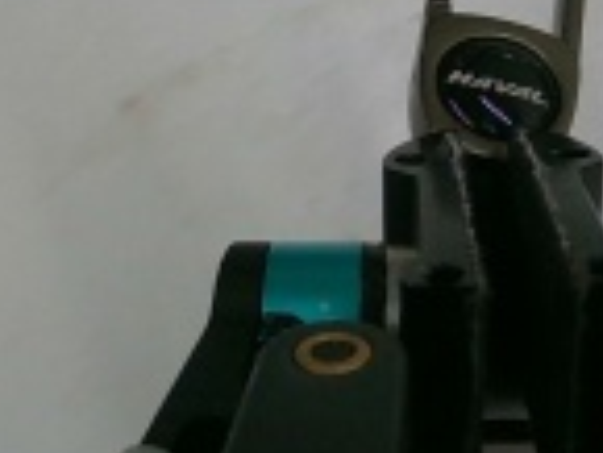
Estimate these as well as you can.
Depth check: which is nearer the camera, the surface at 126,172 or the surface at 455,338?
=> surface at 455,338
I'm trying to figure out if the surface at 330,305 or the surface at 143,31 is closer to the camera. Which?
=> surface at 330,305
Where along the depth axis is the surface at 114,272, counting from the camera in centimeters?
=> 23.3
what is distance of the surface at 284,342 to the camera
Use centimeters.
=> 7.6
